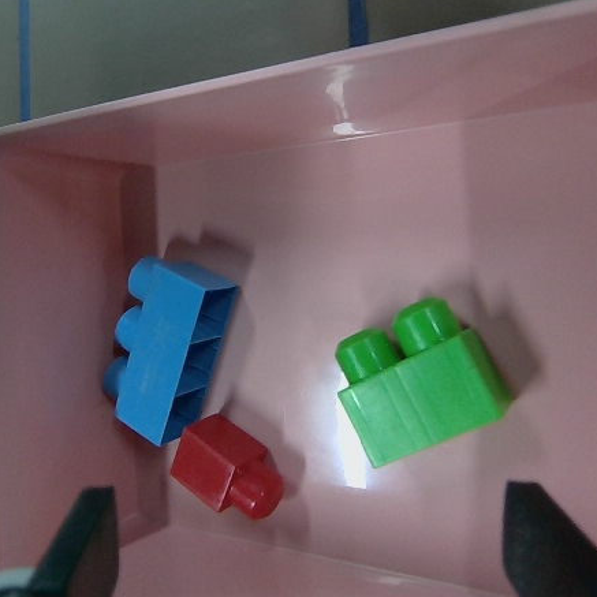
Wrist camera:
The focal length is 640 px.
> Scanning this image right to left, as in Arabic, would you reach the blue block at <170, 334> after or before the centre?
after
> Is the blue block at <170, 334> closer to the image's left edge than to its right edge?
yes
